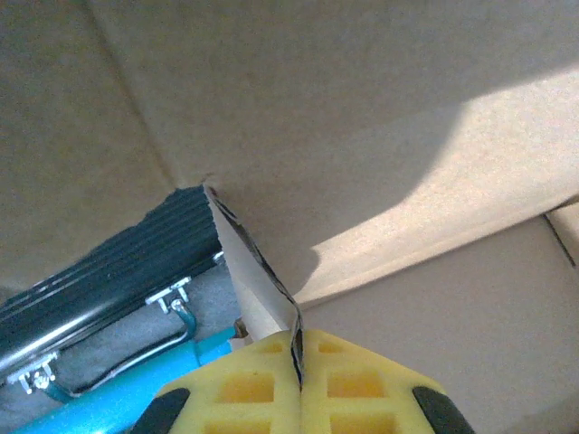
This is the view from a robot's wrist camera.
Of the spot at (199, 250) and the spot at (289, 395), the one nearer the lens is the spot at (289, 395).
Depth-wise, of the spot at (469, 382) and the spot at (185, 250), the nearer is the spot at (185, 250).
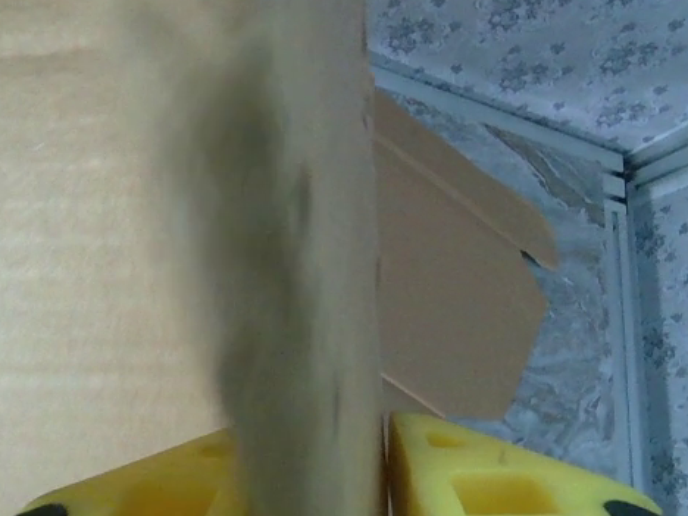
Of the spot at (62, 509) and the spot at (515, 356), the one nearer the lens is the spot at (62, 509).
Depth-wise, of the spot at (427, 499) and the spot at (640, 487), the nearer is the spot at (427, 499).
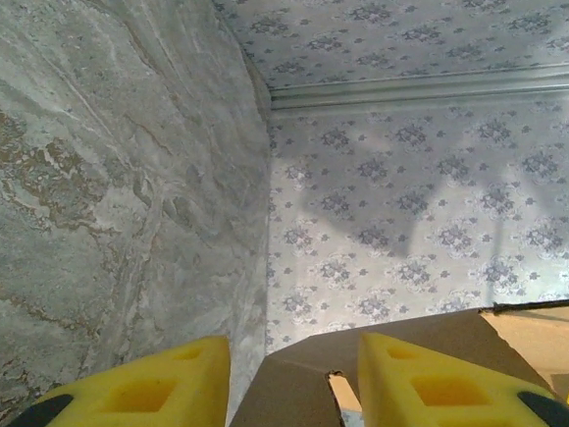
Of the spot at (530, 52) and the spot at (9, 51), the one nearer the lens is the spot at (9, 51).
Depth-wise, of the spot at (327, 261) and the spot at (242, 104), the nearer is the spot at (242, 104).
